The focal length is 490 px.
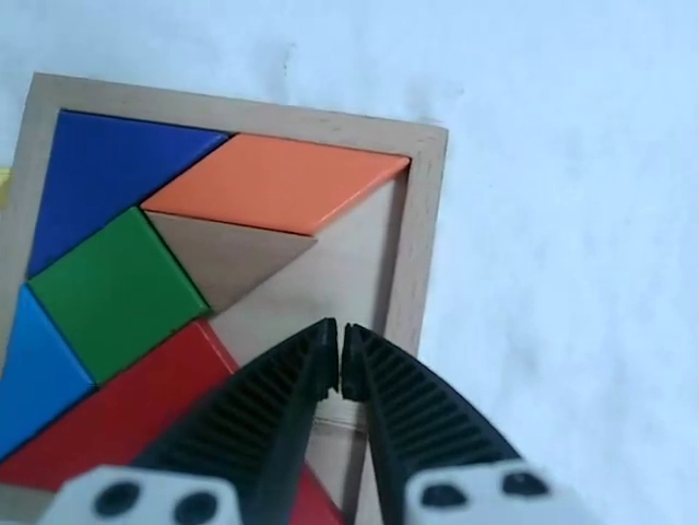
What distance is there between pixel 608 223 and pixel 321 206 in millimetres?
90

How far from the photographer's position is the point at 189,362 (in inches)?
5.42

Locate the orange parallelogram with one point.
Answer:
(277, 186)

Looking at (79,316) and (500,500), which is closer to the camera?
(500,500)

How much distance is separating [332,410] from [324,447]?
0.41 inches

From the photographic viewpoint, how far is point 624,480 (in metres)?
0.147

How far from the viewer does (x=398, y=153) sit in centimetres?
15.0

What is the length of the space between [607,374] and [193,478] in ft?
0.412

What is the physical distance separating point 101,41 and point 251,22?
4.8 centimetres

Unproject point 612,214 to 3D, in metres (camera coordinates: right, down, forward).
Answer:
(0.080, -0.015, 0.156)

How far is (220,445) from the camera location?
8.8 cm

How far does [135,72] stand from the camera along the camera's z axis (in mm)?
156

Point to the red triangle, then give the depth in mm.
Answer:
(141,415), 134 mm

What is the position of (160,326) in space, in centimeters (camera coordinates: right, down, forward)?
(-5.6, 1.8, 13.9)

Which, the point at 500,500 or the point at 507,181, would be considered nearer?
the point at 500,500

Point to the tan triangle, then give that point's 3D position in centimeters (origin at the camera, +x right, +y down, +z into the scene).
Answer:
(224, 257), at (-4.0, -0.2, 14.5)

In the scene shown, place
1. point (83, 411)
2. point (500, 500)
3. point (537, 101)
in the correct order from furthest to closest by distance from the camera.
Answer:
point (537, 101) → point (83, 411) → point (500, 500)

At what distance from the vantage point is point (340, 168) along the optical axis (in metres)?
0.148

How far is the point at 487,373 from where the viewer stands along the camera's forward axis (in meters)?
0.148

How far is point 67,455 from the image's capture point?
13.3cm
